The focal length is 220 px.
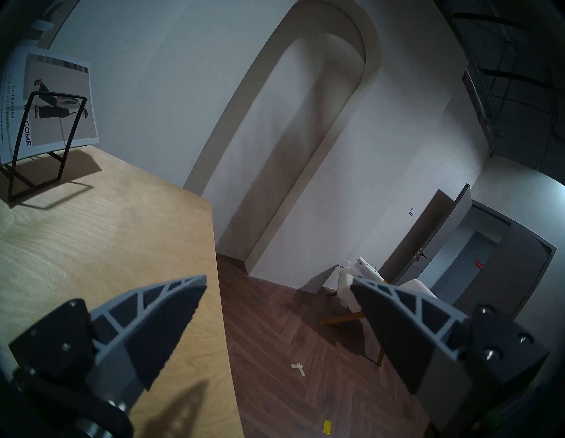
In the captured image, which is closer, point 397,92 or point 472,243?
point 397,92

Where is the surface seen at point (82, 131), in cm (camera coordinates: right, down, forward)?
(-33.9, -15.0, 30.6)

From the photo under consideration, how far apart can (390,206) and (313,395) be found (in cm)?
204.3

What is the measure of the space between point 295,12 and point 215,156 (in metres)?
1.16

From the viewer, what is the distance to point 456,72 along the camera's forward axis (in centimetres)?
166.6

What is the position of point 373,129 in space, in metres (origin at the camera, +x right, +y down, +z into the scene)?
(0.743, -0.705, 1.633)

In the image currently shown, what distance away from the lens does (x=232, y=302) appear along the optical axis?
56.05 inches

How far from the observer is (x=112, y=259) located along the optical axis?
0.796 feet

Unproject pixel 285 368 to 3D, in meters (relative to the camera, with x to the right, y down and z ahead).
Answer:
(0.036, 0.870, 1.165)

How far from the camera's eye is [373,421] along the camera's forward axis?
1.07 m

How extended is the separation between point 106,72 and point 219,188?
3.507ft

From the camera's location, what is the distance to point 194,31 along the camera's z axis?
995 millimetres

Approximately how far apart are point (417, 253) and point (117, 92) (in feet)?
10.94

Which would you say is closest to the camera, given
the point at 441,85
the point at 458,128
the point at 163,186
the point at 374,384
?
the point at 163,186

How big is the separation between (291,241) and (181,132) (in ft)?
3.85

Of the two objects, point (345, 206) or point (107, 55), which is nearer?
point (107, 55)

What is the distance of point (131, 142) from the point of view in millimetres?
1150

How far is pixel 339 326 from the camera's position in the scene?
193.8cm

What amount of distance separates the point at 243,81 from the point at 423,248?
8.869 ft

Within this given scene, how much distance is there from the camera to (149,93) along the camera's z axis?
107.0 centimetres

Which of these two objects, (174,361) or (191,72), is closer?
(174,361)

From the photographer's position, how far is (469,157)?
8.423ft

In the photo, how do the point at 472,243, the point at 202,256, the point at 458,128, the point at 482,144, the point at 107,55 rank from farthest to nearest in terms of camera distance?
the point at 472,243
the point at 482,144
the point at 458,128
the point at 107,55
the point at 202,256
